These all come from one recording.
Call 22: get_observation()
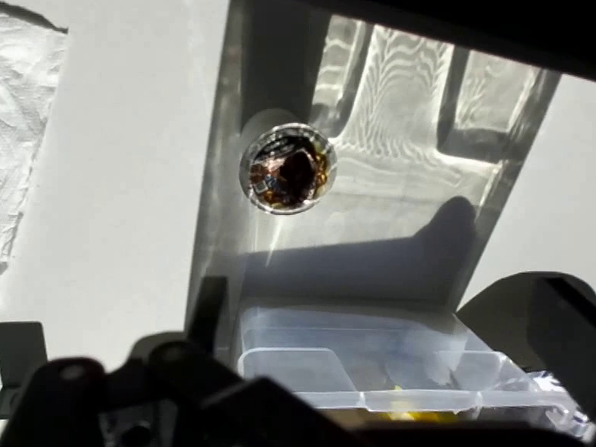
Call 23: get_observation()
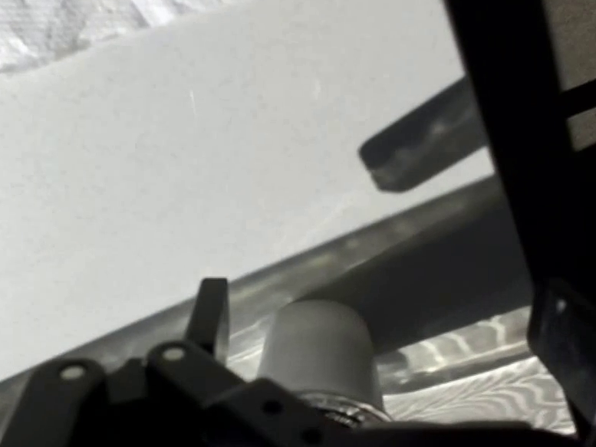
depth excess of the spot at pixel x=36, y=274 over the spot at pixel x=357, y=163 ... 2.8 centimeters.
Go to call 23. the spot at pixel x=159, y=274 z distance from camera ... 18.7 centimeters.
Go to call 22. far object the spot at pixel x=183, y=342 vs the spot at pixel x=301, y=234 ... The spot at pixel x=301, y=234.
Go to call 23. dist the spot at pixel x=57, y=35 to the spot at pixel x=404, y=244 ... 11.4 centimeters.
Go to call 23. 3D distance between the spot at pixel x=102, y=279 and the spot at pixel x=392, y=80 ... 11.5 centimeters.
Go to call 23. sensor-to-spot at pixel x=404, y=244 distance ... 17.6 centimeters.
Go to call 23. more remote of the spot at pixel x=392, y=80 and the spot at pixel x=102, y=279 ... The spot at pixel x=102, y=279.
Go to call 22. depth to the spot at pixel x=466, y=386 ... 31.8 centimeters.
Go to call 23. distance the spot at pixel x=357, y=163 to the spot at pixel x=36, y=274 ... 11.5 centimeters.
